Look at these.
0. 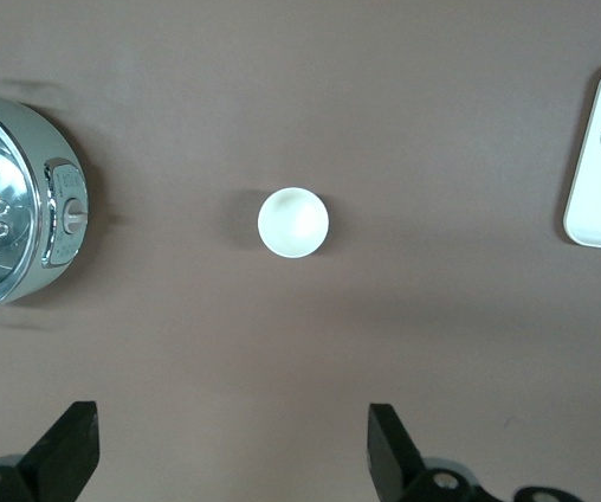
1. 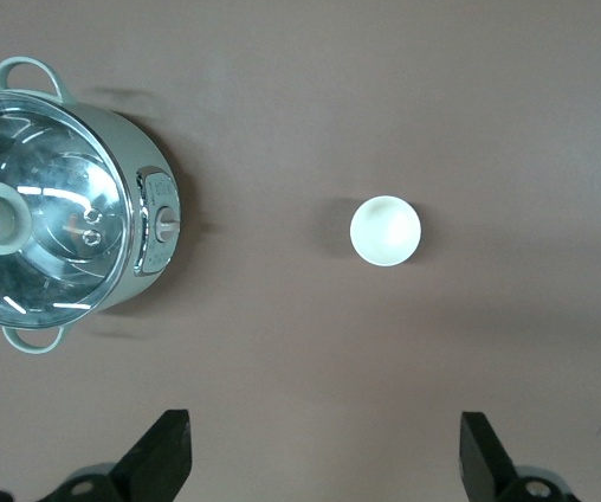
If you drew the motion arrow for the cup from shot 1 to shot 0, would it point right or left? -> Left.
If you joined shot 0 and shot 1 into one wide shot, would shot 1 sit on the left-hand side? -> Yes.
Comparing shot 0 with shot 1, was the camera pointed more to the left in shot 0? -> No.
